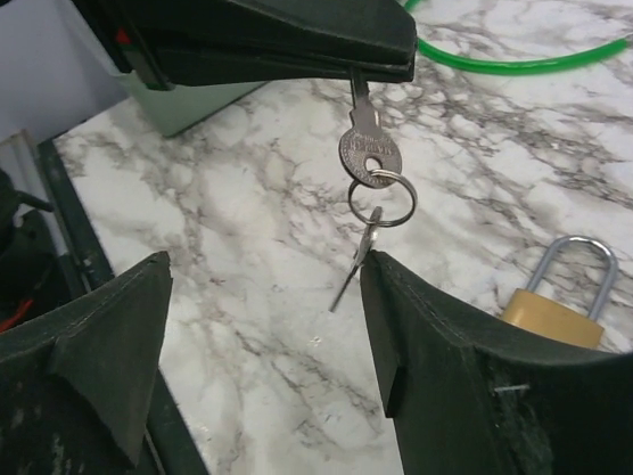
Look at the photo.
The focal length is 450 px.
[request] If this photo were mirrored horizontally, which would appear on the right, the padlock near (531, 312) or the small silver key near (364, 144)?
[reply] the small silver key
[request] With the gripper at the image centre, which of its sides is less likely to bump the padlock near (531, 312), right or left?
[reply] left
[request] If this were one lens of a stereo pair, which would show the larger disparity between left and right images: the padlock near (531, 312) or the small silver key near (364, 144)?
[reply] the small silver key
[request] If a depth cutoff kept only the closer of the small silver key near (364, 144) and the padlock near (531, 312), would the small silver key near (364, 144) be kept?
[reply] yes
